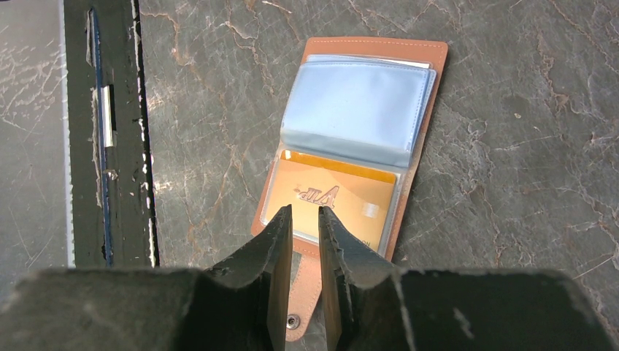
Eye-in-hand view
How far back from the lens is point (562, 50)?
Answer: 17.9 cm
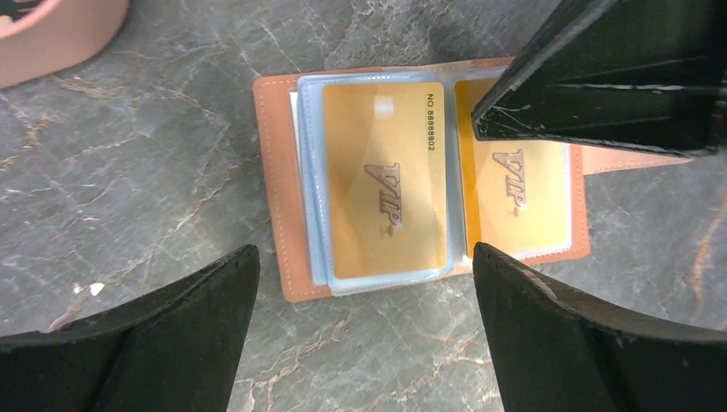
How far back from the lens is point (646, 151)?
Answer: 12.4 cm
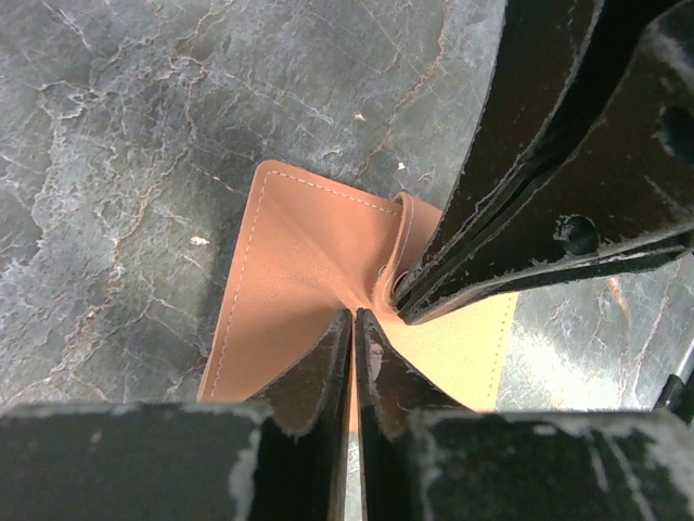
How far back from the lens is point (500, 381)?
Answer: 19.8 cm
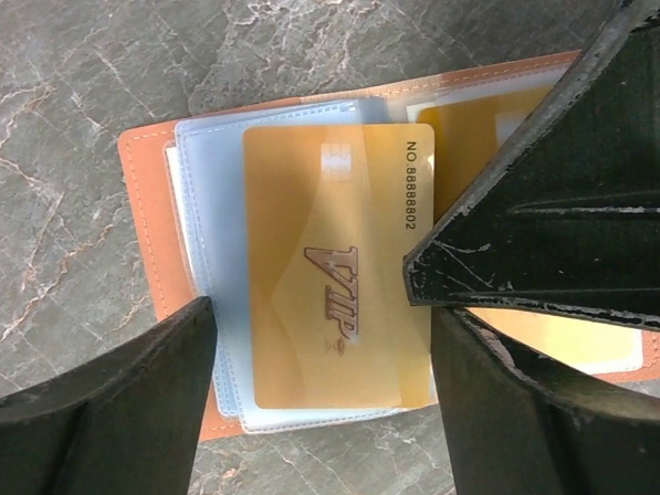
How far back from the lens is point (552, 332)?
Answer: 14.7 cm
